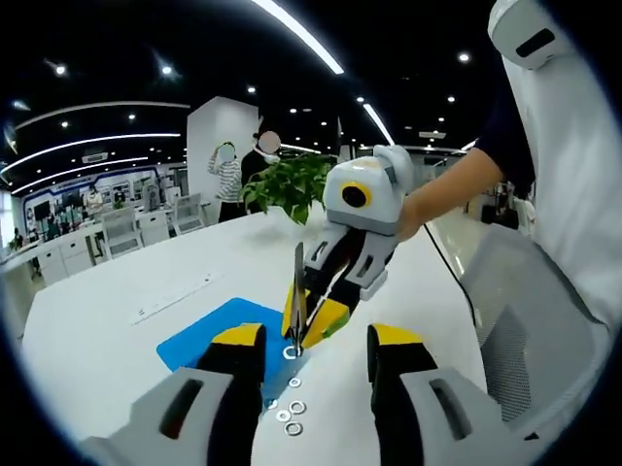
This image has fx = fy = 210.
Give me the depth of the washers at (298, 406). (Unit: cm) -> 16.9
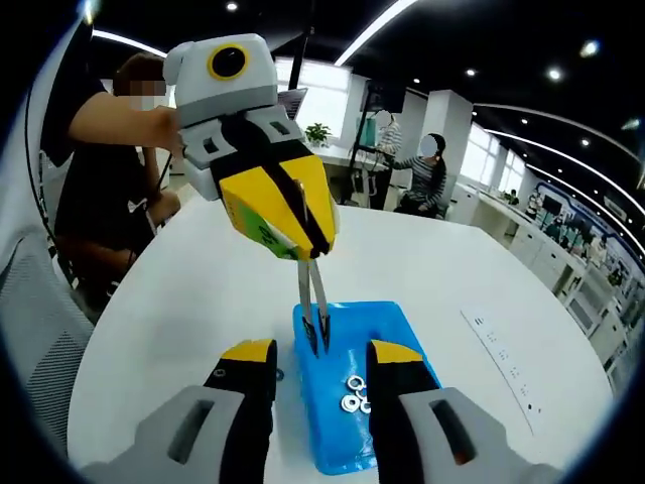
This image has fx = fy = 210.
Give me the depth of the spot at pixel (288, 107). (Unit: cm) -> 62.1
